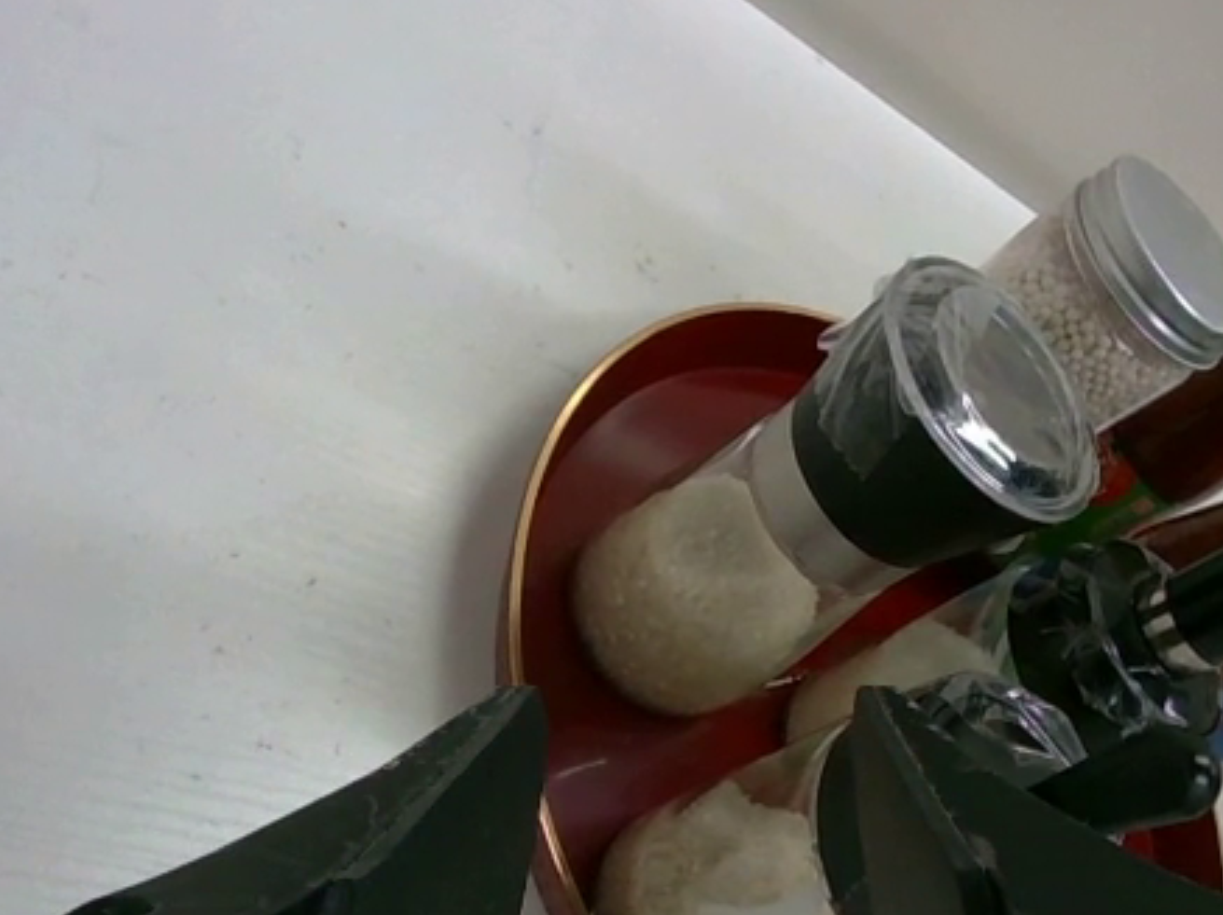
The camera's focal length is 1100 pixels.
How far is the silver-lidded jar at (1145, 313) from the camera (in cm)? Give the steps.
Physical size ≈ 5.3 cm
Edges: (1066, 203), (1189, 373)
Apparent size = √((1189 − 1066)² + (373 − 203)²) = 210 px
Distance from the camera = focal length × physical size / apparent size = 1100 × 5.3 / 210 = 27.8 cm
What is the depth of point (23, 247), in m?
0.252
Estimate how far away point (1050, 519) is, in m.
0.221
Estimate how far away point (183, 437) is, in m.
0.257
